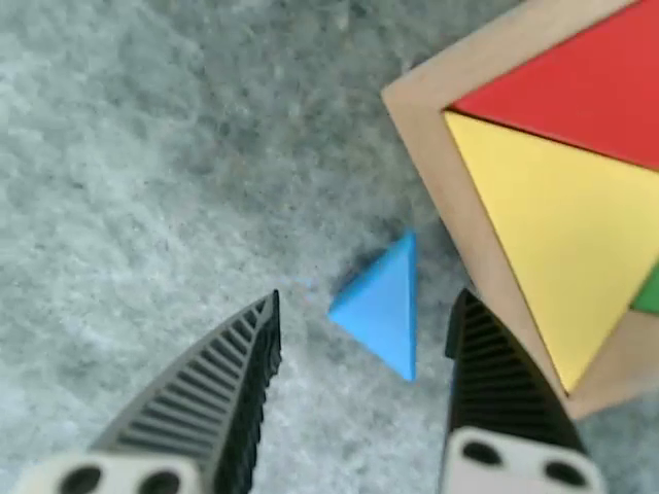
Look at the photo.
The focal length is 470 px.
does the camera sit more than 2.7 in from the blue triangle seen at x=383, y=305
Yes
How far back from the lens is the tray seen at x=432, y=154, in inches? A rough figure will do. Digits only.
5
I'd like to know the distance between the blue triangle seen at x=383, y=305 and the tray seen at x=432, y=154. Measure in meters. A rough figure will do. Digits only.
0.04
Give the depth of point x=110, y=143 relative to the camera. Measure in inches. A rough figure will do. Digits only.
5
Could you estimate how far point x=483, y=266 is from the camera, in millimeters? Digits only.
129
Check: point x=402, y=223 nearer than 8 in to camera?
Yes
